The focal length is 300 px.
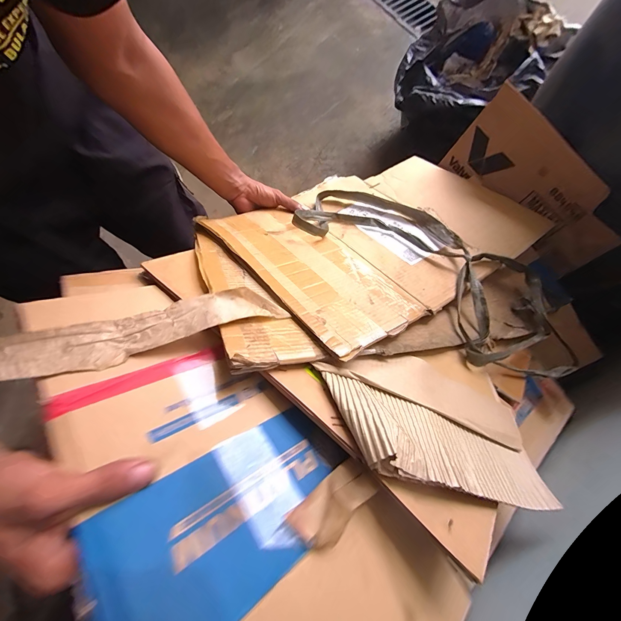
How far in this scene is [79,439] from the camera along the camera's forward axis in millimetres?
243

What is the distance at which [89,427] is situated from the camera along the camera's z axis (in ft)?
0.83

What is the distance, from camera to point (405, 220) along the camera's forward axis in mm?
602

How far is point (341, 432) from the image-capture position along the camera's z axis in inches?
11.52

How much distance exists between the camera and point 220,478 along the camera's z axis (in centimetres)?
25.9

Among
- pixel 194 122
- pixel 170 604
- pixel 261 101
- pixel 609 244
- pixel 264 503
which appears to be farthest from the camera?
pixel 261 101

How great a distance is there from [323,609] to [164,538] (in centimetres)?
12.8

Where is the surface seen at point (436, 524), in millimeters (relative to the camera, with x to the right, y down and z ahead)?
(110, 186, 262)

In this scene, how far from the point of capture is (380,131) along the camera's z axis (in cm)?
137.2

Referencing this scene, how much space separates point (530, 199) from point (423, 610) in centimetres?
73.1

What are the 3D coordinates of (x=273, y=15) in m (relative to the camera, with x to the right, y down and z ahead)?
(-0.194, -1.565, 1.597)

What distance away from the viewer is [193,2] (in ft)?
5.75

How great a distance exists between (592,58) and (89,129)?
0.79 metres

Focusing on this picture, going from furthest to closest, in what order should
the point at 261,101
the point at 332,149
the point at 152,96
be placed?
1. the point at 261,101
2. the point at 332,149
3. the point at 152,96

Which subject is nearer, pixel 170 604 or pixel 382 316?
pixel 170 604

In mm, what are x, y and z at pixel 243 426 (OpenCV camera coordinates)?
(-66, 115, 298)

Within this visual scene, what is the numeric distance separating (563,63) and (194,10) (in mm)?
2106

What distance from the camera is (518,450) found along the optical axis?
13.80 inches

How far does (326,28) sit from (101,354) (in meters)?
1.94

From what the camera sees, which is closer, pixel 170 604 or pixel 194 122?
pixel 170 604

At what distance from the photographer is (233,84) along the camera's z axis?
1.56m

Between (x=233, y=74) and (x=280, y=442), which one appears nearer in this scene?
(x=280, y=442)

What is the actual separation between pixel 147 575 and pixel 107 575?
2.4 centimetres
